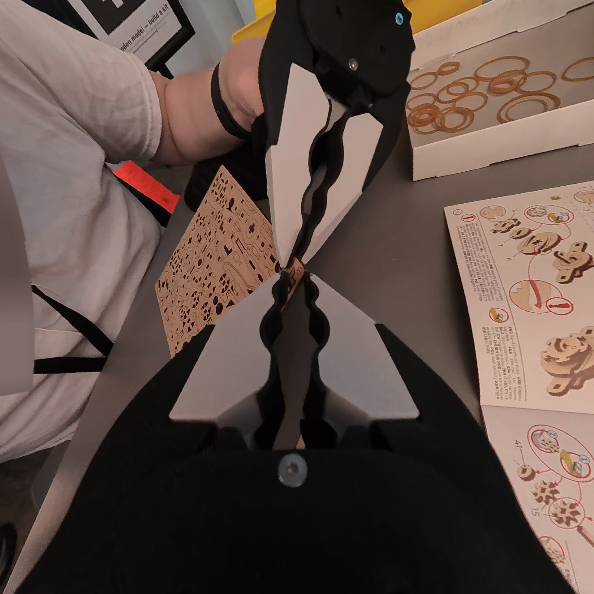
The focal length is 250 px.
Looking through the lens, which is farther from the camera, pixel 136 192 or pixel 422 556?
pixel 136 192

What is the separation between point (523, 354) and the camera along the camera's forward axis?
13.2 centimetres

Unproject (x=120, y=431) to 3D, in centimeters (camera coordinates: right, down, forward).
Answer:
(-4.3, 3.3, 6.1)

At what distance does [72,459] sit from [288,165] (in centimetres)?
32.0

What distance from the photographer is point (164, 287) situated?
284 mm

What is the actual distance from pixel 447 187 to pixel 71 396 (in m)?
0.416

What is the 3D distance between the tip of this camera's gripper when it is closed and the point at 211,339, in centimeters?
7.6

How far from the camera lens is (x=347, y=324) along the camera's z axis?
0.309 ft

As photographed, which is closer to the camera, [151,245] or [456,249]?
[456,249]

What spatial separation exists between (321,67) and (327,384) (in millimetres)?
158

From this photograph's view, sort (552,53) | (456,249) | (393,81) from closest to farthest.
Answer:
(393,81) → (456,249) → (552,53)

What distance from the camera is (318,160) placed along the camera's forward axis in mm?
196

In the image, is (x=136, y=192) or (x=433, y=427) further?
(x=136, y=192)

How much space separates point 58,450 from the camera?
1.136 ft

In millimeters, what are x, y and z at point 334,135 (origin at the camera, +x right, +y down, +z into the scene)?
(22, -95, 147)

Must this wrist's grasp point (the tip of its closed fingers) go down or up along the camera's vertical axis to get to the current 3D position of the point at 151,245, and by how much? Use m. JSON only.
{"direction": "up", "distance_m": 0.056}

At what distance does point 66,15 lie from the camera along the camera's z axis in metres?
0.514

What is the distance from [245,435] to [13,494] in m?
2.067

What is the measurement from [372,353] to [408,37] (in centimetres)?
18.4

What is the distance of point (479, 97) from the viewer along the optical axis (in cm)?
23.8

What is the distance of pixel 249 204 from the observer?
193mm

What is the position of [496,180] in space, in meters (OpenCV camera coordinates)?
(0.157, -0.092, 0.197)

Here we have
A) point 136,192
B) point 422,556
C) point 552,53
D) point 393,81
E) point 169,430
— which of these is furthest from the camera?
point 136,192

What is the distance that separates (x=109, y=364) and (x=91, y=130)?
0.873 feet

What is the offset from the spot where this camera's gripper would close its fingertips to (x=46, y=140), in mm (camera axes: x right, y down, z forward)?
(-235, -134, 82)

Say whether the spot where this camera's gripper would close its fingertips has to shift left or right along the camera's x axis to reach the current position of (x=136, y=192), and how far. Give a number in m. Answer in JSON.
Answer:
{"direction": "left", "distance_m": 0.322}

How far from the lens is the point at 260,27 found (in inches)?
11.83
